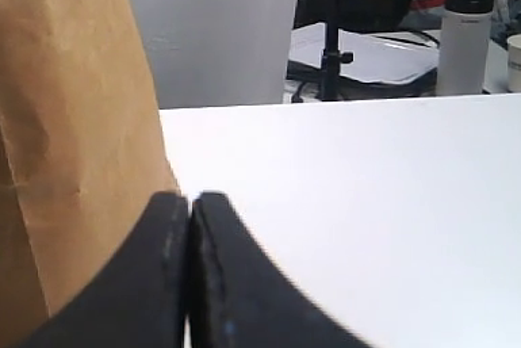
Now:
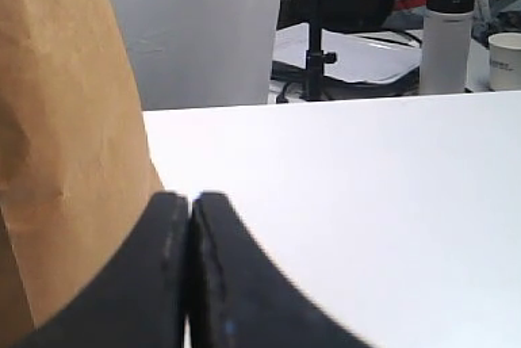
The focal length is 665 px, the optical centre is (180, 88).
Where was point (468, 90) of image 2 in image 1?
[486, 91]
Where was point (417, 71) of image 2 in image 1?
[434, 71]
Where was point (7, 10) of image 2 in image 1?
[28, 7]
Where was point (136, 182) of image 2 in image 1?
[151, 179]
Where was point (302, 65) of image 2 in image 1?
[318, 65]
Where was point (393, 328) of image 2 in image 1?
[409, 331]
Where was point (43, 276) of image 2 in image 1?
[61, 273]
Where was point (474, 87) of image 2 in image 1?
[492, 88]
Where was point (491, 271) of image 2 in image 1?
[510, 275]
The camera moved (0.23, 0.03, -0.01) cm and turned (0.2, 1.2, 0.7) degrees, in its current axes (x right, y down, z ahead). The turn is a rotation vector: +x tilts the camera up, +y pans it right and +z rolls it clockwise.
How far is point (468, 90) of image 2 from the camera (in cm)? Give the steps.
Same point in image 1: (486, 91)
Lens distortion: small
Corrected for the turn = (486, 91) rotated by (-0.2, -1.2, -0.7) degrees = (469, 90)
Disparity in x = 469 - 468 = 1 px, too small to triangulate
Depth ≈ 110.2 cm
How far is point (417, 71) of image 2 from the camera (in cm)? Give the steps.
Same point in image 1: (434, 71)
Lens distortion: small
Corrected for the turn = (434, 71) rotated by (-0.2, -1.2, -0.7) degrees = (418, 70)
Disparity in x = 418 - 417 = 1 px, too small to triangulate
Depth ≈ 113.9 cm
